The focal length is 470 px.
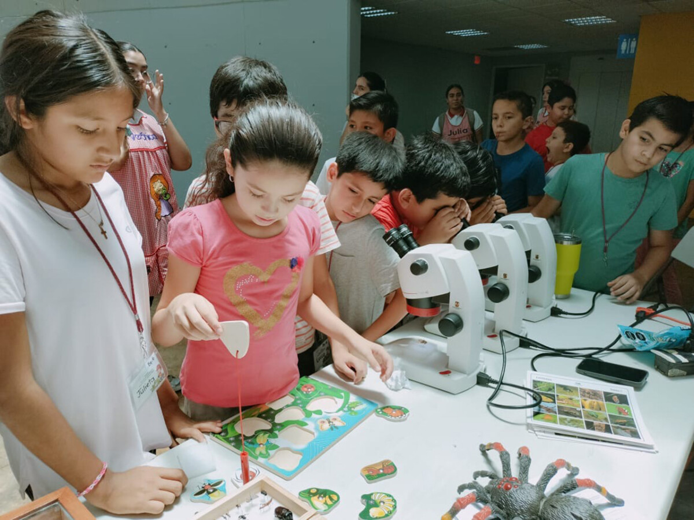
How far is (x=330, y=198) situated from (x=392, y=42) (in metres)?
8.48

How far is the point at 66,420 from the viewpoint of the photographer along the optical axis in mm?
796

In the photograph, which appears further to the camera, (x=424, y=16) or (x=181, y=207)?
(x=424, y=16)

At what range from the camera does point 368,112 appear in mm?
2525

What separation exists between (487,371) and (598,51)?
10649 mm

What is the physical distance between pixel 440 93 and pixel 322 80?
20.7 feet

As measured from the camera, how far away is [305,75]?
4.62 metres

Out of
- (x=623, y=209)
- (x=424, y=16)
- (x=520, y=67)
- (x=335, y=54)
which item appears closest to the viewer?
(x=623, y=209)

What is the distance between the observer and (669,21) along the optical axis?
578 cm

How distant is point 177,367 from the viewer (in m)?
2.90

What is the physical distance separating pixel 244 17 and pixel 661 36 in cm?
507

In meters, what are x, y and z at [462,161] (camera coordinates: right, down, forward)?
(0.41, -0.35, 1.66)

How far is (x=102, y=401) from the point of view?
870 millimetres

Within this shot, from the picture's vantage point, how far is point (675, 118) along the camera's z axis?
1849 mm

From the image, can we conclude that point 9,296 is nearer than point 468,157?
Yes

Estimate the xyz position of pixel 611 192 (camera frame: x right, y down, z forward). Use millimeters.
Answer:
(1185, -305, 2107)

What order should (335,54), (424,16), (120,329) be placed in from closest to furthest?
(120,329) → (335,54) → (424,16)

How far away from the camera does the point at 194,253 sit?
3.29 ft

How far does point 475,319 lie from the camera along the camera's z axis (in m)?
1.29

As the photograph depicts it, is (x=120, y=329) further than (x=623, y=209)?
No

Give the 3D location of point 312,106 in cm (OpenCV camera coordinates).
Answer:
(-34, -154, 468)

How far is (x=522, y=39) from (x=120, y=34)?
22.4ft

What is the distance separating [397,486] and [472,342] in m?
0.50
